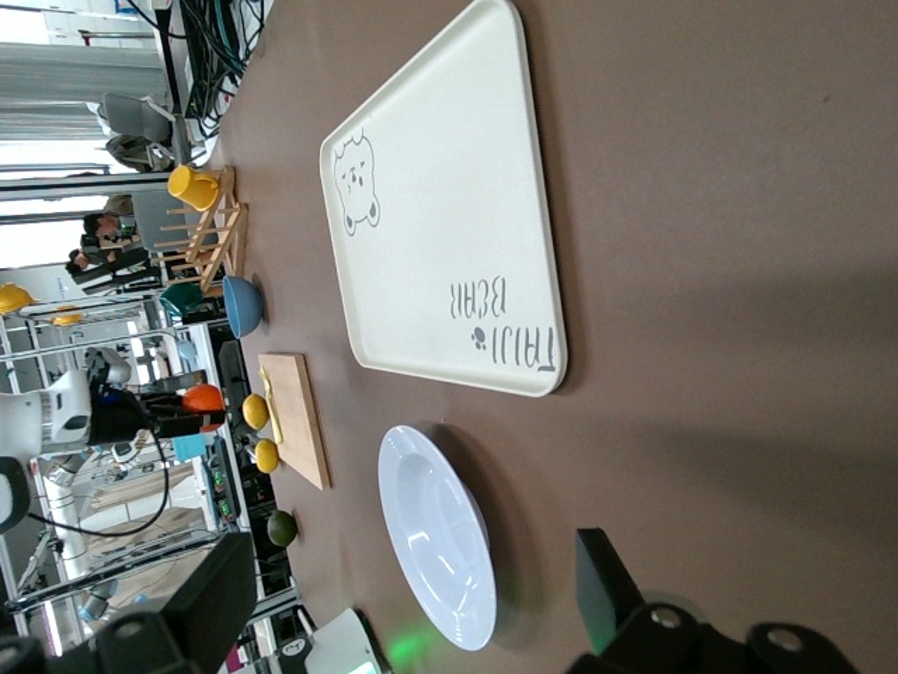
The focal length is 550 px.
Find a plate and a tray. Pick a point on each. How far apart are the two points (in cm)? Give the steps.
Plate: pixel (435, 523), depth ≈ 57.5 cm
Tray: pixel (431, 172), depth ≈ 45.5 cm
Gap across the image ≈ 33.5 cm
Depth gap = 57.5 - 45.5 = 12.0 cm
Total distance = √(gap across the image² + depth gap²) = √(33.5² + 12.0²) = 35.6 cm
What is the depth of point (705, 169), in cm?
25.5
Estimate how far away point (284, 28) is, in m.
0.706
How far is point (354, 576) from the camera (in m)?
0.931
